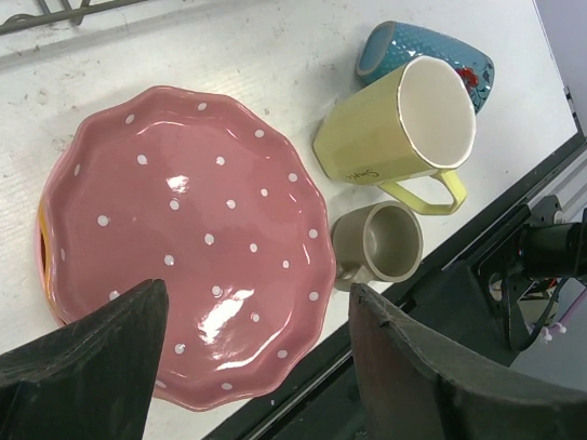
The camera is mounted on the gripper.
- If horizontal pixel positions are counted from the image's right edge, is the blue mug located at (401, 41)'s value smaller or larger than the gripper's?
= smaller
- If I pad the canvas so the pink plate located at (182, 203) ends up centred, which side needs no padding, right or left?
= right
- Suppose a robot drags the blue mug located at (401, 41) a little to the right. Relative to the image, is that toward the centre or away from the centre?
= away from the centre
